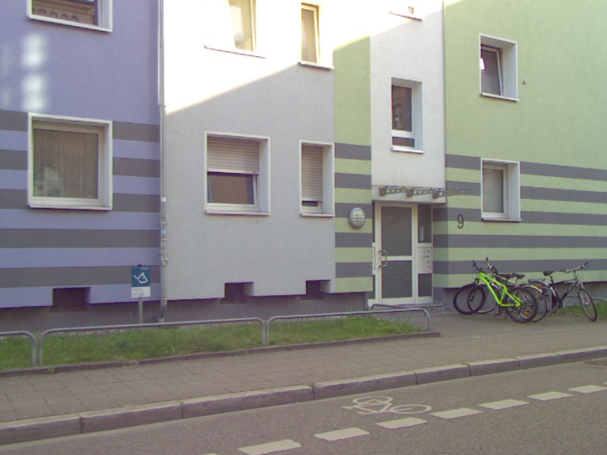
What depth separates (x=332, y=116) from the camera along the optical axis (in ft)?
40.0

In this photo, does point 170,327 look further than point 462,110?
No

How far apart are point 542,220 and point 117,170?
10.6 metres

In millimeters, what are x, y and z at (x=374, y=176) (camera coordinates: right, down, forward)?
(1418, -986, 12805)

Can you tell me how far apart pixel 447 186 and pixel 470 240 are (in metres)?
1.47

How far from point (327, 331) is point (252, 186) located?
3.17 meters

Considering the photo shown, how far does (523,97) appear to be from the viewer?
50.4 ft

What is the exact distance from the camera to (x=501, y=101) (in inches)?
586

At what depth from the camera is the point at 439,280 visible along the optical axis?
13856mm

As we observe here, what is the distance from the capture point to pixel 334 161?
12.1m

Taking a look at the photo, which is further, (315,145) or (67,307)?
(315,145)

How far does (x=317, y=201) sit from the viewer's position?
1234 cm

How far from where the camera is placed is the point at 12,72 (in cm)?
892

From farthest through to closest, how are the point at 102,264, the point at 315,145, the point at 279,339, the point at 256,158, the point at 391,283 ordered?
the point at 391,283 > the point at 315,145 > the point at 256,158 > the point at 102,264 > the point at 279,339

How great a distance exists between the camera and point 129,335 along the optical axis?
324 inches

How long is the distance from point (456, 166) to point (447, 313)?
321 cm

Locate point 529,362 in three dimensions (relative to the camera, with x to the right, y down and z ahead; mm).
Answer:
(3118, 1803, 8893)

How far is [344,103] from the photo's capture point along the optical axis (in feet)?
40.4

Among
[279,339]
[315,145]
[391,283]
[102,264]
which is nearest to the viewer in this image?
[279,339]

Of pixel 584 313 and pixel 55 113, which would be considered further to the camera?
pixel 584 313

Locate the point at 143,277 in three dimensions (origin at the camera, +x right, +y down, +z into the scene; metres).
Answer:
(-2.49, 0.74, 9.46)

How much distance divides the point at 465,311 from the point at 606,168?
6794 mm

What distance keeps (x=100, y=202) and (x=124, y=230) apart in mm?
604
